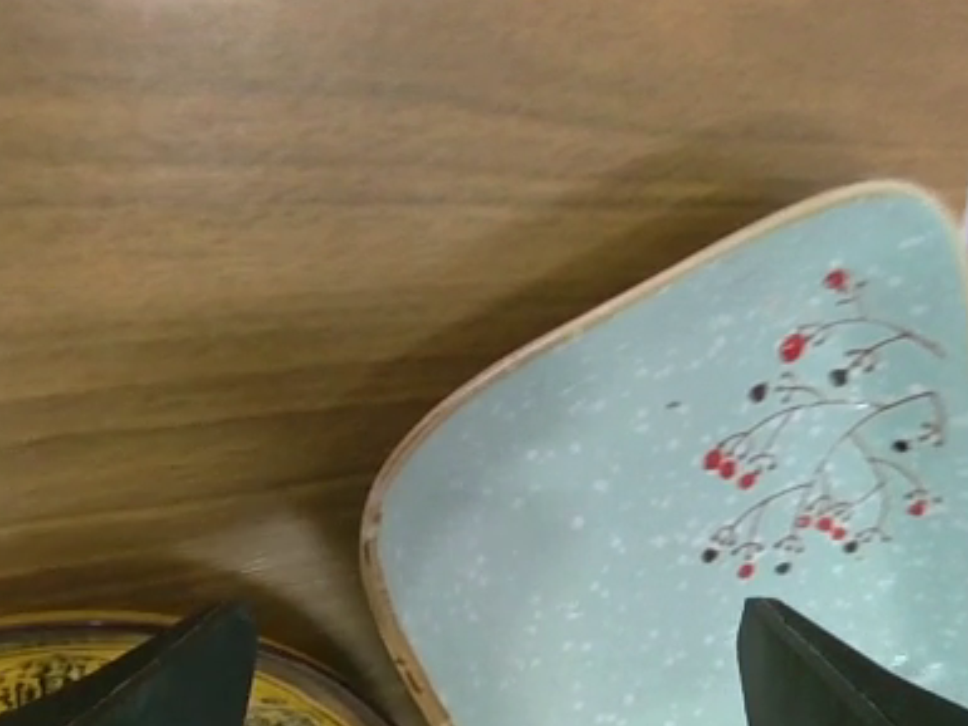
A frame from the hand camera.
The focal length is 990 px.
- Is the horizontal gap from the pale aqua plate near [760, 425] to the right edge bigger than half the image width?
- no
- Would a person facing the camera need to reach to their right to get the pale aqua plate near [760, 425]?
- no
